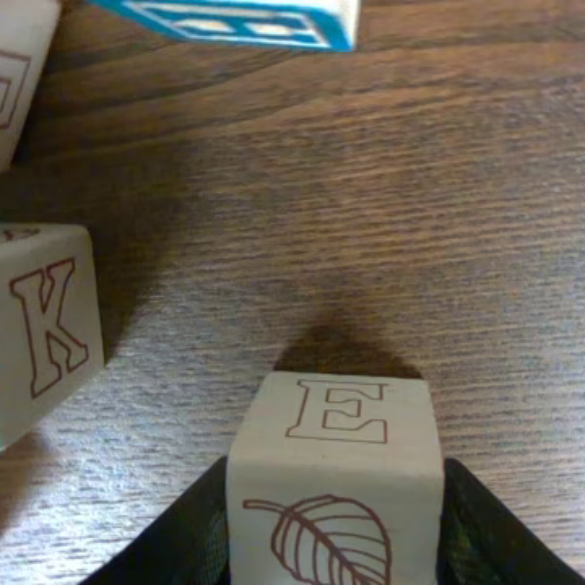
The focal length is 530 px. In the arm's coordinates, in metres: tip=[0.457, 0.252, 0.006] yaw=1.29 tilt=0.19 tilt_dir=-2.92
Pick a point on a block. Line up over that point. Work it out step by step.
Block: at (335, 480)
Where the gripper would land: (335, 484)
Gap right in the image: about 0.001 m
Gap up in the image: about 0.013 m
Image right, in the arm's axes = (cos(yaw), sin(yaw)) = (cos(1.29), sin(1.29)) = (0.277, 0.961)
Image up, in the arm's axes = (-sin(yaw), cos(yaw)) = (-0.961, 0.277)
Move = gap right * image right + gap up * image up = 0.001 * (0.277, 0.961) + 0.013 * (-0.961, 0.277) = (-0.012, 0.005) m
Goal = tip + move = (0.457, 0.252) + (-0.012, 0.005) = (0.445, 0.257) m
Length of the move = sqrt((-0.012)^2 + 0.005^2) = 0.013 m
Already lined up (within 0.02 m)? 0.013 < 0.02, so yes
